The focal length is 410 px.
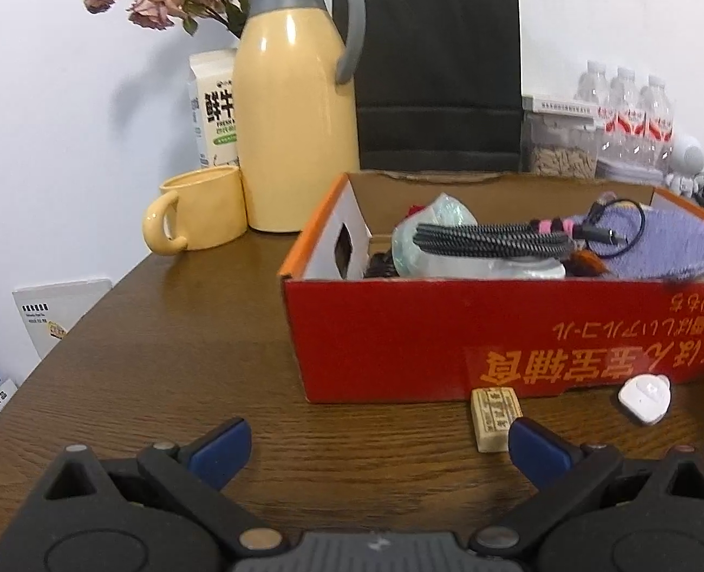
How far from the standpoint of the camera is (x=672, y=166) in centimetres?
54.2

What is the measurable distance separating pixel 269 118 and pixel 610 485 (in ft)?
1.363

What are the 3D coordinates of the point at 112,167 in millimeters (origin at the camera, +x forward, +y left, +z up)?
(693, 485, 249)

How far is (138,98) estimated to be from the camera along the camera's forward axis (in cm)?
62.9

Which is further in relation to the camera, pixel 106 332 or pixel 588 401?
pixel 106 332

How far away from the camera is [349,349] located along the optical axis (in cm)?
18.0

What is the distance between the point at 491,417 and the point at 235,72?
0.415 metres

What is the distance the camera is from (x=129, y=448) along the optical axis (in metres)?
0.180

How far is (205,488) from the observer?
0.072 meters

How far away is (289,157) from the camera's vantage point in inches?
16.06

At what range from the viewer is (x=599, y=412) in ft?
0.558

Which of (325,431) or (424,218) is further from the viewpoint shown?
(424,218)

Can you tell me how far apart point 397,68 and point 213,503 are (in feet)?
1.803

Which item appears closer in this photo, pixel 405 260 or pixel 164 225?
pixel 405 260

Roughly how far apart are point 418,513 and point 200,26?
0.753 metres

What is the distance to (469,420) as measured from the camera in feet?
0.593

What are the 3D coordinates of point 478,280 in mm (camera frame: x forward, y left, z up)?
(155, -50, 3)
